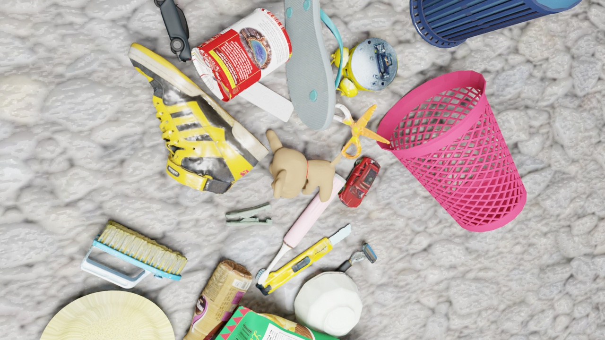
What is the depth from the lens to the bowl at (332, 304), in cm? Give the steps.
Opposite edges: (293, 304), (362, 304)
True span across the view ~ 11.4 cm
Span in pixels = 362 - 293 = 69 px
Focal length ~ 430 px
Distance = focal length * true span / span in pixels = 430 * 11.4 / 69 = 71.0 cm
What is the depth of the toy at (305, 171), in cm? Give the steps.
Opposite edges: (270, 163), (338, 162)
True span across the view ~ 10.6 cm
Span in pixels = sqrt((338 - 270)**2 + (163 - 162)**2) = 68 px
Distance = focal length * true span / span in pixels = 430 * 10.6 / 68 = 67.0 cm
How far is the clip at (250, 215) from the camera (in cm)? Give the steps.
Opposite edges: (226, 223), (271, 218)
True span across the view ~ 7.3 cm
Span in pixels = sqrt((271 - 226)**2 + (223 - 218)**2) = 45 px
Distance = focal length * true span / span in pixels = 430 * 7.3 / 45 = 69.8 cm
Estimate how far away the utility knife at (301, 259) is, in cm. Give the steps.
Opposite edges: (259, 289), (350, 228)
True span across the view ~ 18.7 cm
Span in pixels = sqrt((350 - 259)**2 + (289 - 228)**2) = 110 px
Distance = focal length * true span / span in pixels = 430 * 18.7 / 110 = 73.1 cm
